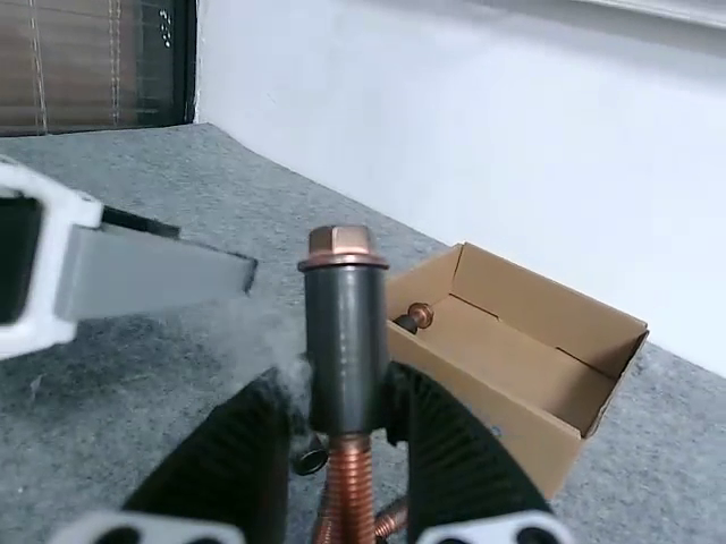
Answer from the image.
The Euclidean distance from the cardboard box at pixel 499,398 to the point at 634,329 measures 15 cm.
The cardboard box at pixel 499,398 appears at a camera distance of 26 cm.
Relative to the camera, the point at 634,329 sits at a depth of 35 cm.
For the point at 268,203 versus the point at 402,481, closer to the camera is the point at 402,481.
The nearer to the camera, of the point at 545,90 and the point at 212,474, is the point at 212,474.
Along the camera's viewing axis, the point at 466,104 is 48 cm out.
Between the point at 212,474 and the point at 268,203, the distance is 48 cm.
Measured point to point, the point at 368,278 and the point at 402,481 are 18 cm apart.
